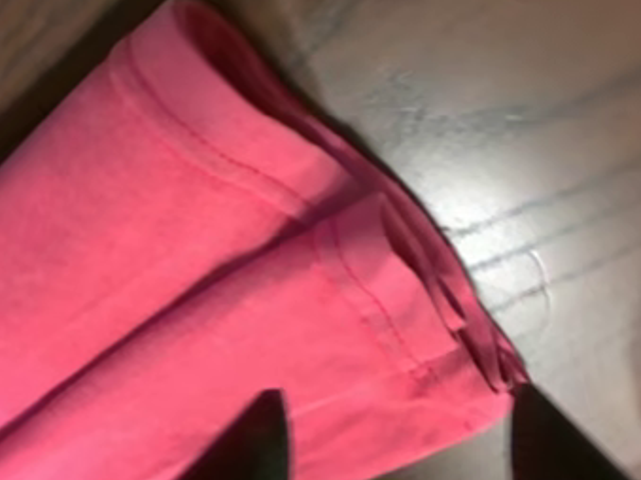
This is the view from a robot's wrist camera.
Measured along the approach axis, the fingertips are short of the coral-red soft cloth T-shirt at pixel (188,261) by 0.063 m.
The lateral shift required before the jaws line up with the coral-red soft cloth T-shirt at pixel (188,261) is 0.052 m to the left.
